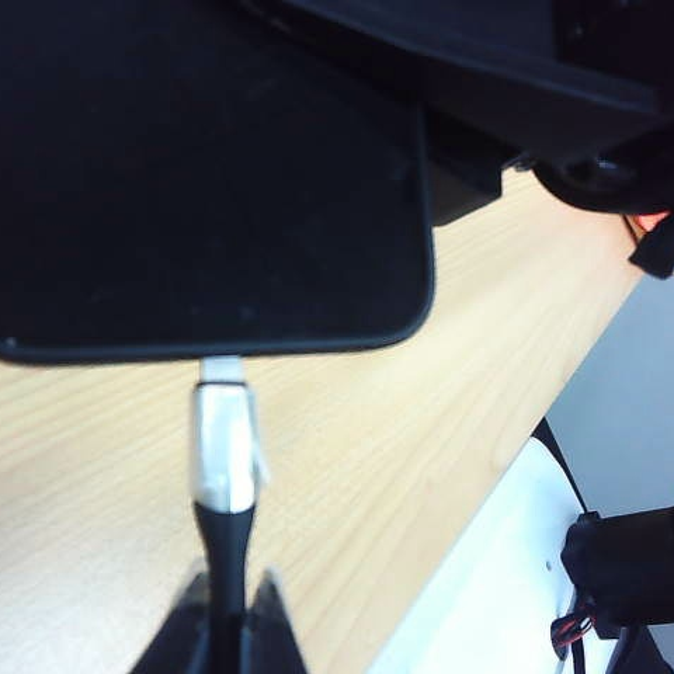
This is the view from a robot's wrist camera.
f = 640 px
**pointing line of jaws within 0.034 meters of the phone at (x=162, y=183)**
no

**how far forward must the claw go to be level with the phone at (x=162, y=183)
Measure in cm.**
1.9 centimeters

